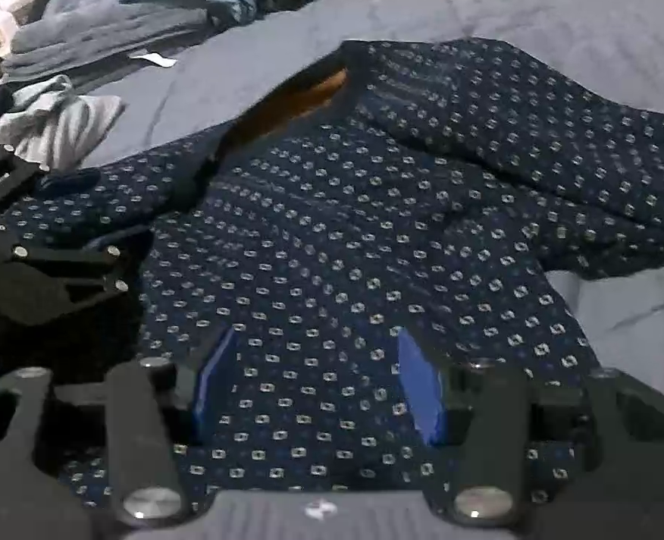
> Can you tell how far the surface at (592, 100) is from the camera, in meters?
0.294m
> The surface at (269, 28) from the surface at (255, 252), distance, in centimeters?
42.9cm
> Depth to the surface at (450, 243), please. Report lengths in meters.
0.268m
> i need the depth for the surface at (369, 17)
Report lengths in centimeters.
56.7cm
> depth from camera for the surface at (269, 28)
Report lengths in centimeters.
62.9cm
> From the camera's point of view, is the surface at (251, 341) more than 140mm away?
yes
